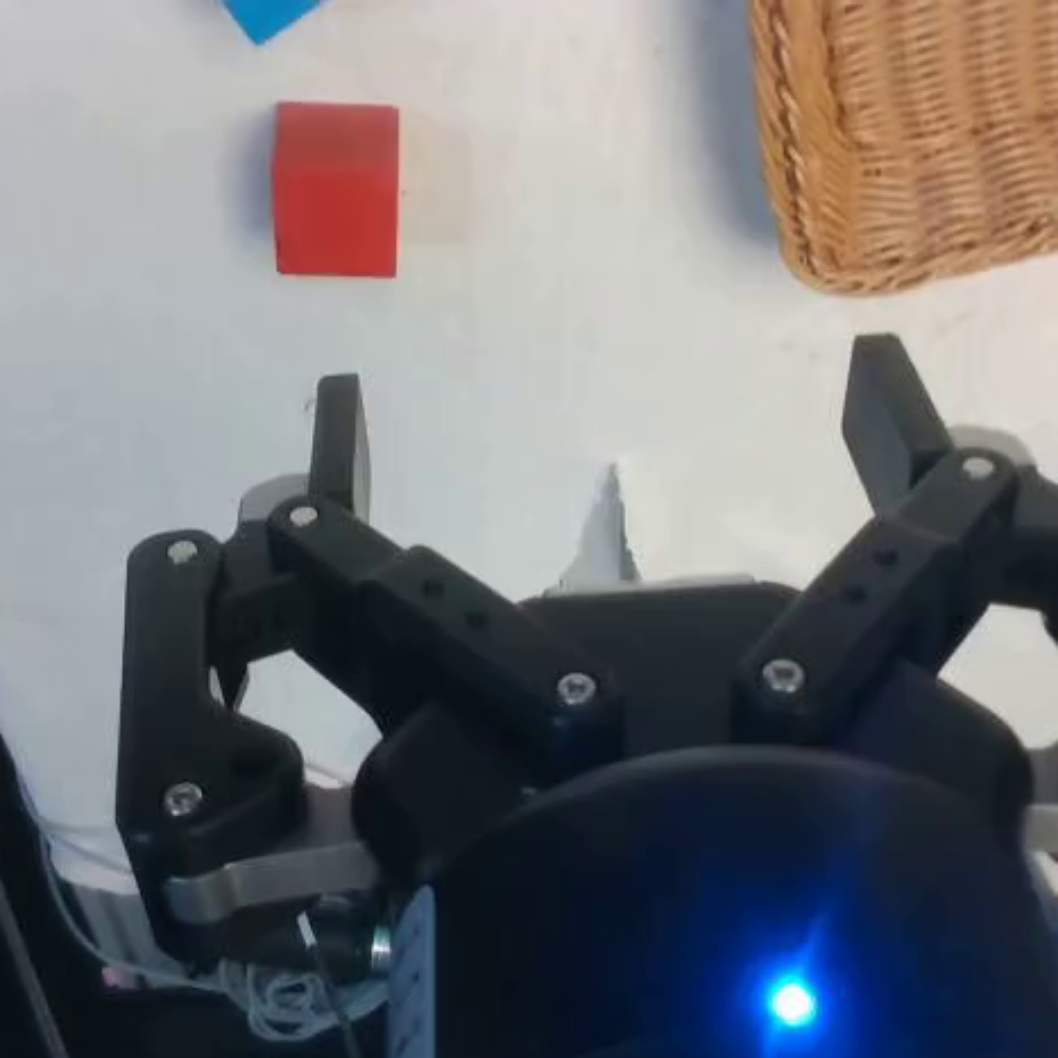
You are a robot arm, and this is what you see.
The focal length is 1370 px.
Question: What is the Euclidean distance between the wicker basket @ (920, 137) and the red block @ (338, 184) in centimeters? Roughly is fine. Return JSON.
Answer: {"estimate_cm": 23}

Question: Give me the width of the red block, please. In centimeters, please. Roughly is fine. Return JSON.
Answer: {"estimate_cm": 5}

